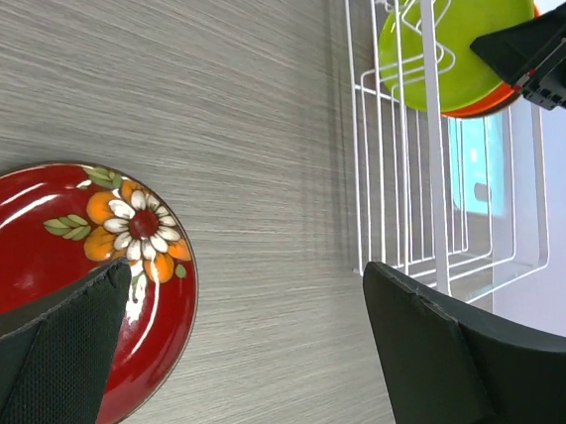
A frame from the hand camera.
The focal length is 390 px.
> Was the camera aimed too far left to have the lime-green plate located at <488, 5> centred?
yes
> Which side edge, left or right, could the lime-green plate located at <488, 5> reach with the shorter sideways trip?
right
